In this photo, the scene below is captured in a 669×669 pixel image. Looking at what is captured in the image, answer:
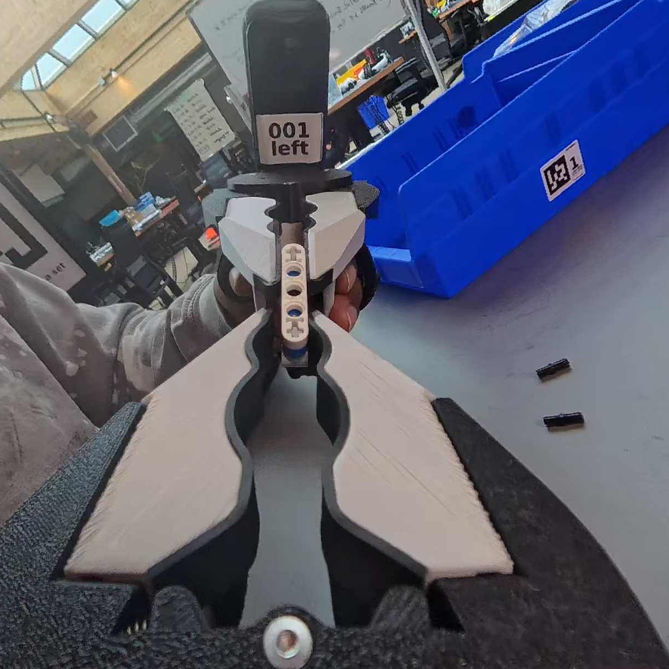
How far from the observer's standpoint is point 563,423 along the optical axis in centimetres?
22.1

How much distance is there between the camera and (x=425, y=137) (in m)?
0.537

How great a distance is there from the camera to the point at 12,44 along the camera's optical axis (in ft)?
14.839

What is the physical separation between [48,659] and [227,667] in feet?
0.075

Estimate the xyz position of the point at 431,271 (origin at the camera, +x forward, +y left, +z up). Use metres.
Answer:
(0.358, -0.073, 0.047)

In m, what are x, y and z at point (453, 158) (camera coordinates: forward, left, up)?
(0.327, -0.081, 0.122)

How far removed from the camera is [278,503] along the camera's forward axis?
276 mm

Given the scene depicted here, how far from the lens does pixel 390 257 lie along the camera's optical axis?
36.5cm

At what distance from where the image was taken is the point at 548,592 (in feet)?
0.203

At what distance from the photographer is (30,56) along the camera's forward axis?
459.9cm

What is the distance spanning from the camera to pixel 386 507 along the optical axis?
2.84 inches

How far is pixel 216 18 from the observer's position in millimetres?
2165

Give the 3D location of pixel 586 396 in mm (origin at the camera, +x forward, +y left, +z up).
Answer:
(230, -122, -32)
